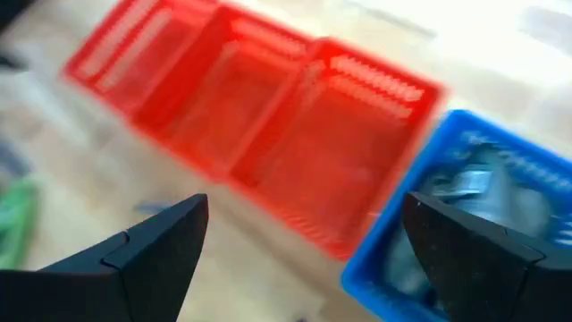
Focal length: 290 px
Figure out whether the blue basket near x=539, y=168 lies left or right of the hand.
Right

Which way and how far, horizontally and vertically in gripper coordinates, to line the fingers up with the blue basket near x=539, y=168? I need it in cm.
16.6 centimetres to the right; 2.0 centimetres down

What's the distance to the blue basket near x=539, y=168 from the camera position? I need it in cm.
19.9 centimetres

